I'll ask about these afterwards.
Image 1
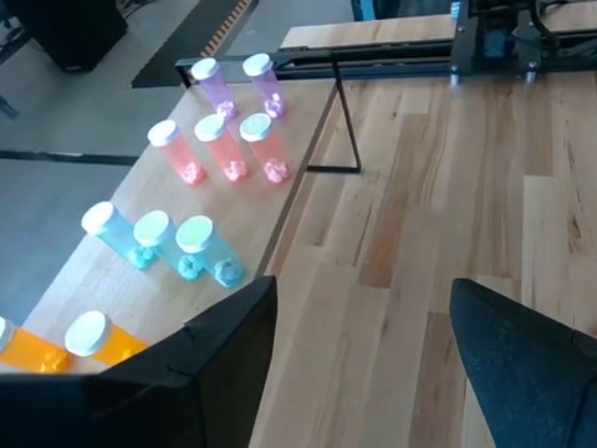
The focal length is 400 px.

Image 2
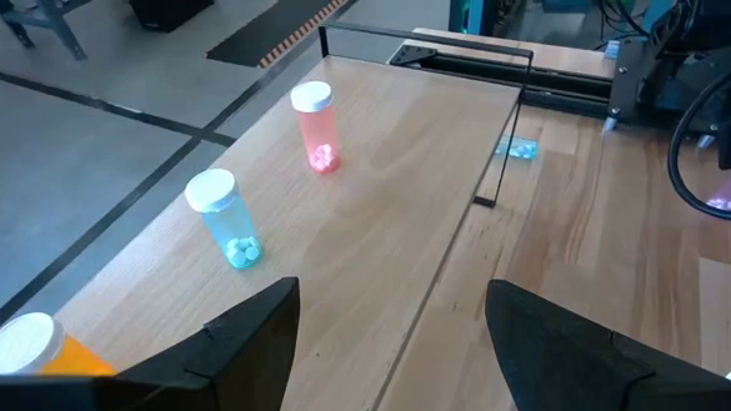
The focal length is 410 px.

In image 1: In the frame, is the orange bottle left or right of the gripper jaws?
Left
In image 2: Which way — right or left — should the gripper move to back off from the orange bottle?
Right
